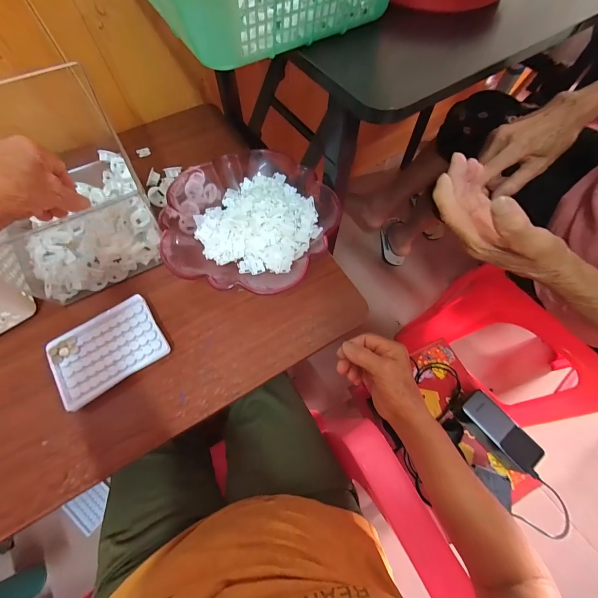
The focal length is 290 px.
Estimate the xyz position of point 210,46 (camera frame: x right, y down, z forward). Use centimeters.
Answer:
(-8.8, -25.0, 28.2)

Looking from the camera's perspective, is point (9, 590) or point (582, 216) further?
point (9, 590)

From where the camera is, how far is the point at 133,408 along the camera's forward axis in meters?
0.356

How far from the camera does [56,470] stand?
13.06 inches

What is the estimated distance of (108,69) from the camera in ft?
1.673

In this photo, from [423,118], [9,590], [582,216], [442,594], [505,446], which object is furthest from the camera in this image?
[423,118]

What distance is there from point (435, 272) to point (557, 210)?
50.7cm

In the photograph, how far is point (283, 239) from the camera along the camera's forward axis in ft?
1.421

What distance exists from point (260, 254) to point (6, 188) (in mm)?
268

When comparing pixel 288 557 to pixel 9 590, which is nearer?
pixel 288 557

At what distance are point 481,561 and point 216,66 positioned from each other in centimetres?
57.6

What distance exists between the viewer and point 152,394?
0.362 metres

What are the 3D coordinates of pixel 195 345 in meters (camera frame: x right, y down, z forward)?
(-0.143, 0.064, 0.395)

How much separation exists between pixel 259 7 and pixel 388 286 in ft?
2.998

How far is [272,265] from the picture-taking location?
0.421m

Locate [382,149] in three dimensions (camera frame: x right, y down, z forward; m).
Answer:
(0.371, -0.661, 1.266)

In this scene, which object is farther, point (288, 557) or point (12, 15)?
point (12, 15)

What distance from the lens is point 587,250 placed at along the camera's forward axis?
14.63 inches

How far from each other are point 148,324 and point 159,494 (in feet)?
0.905

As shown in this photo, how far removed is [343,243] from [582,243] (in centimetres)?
79.7

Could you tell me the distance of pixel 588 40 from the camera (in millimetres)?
669

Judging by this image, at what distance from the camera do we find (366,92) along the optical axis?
0.427m

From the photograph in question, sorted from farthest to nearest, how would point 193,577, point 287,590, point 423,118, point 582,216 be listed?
point 423,118, point 582,216, point 193,577, point 287,590
